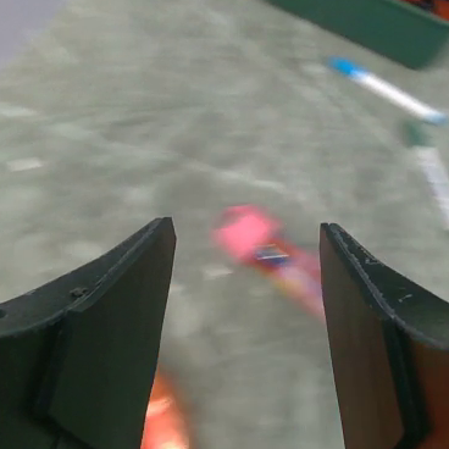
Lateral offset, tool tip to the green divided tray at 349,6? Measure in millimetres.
85 mm to the right, more or less.
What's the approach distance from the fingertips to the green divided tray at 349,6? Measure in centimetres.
35.0 cm forward.
